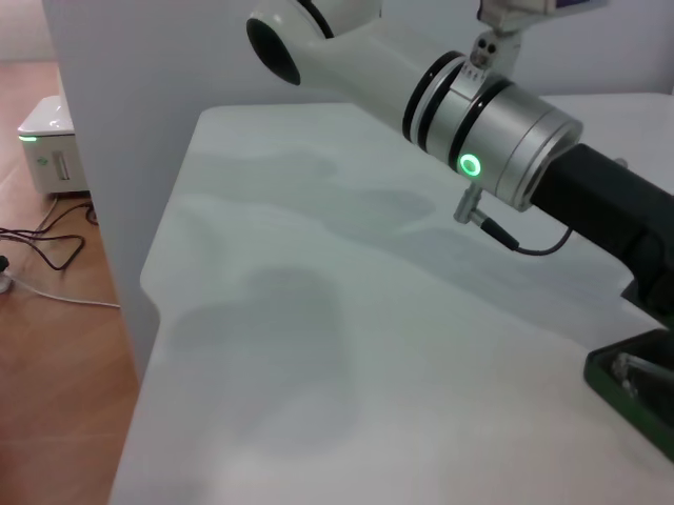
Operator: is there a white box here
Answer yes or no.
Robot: yes
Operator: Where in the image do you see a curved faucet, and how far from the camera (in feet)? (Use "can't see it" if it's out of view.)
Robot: can't see it
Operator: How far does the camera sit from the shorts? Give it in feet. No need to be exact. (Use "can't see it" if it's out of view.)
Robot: can't see it
